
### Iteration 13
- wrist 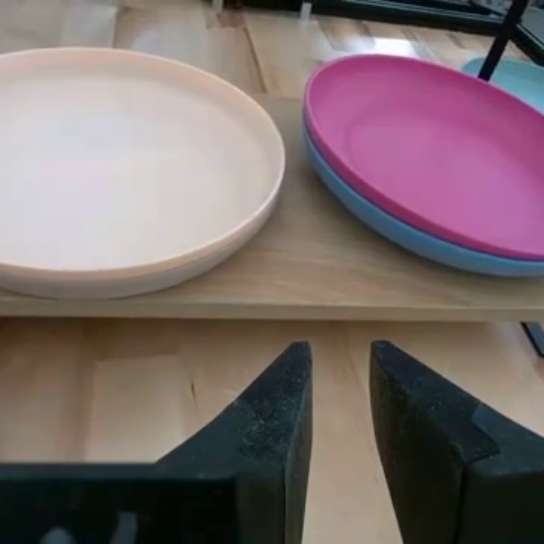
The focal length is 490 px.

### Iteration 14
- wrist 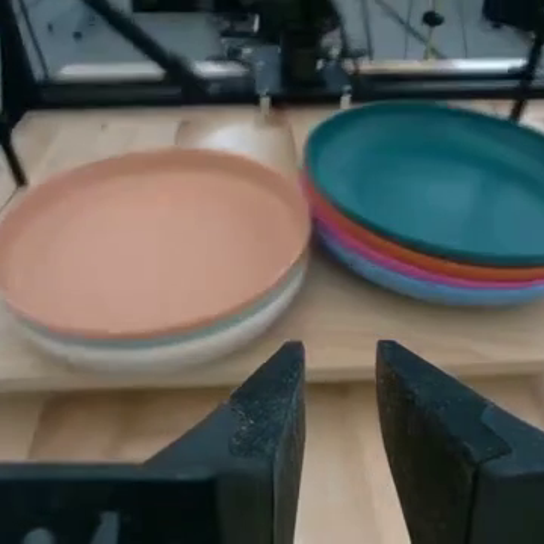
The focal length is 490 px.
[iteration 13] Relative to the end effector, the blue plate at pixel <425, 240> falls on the right.
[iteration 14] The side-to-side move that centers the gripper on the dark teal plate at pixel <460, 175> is 0.108 m right.
